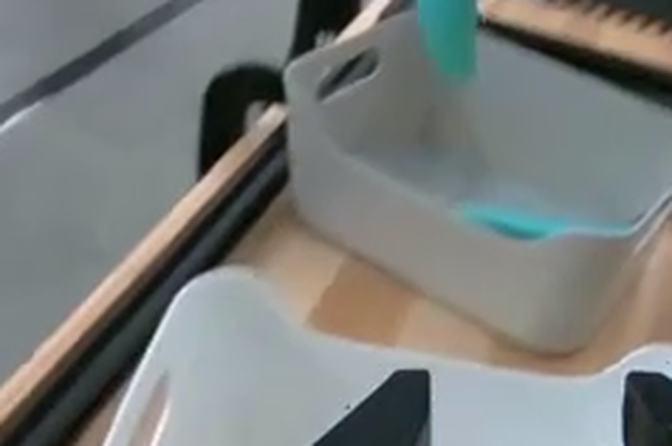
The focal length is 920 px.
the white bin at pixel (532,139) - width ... 20 centimeters
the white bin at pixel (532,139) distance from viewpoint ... 53 centimeters
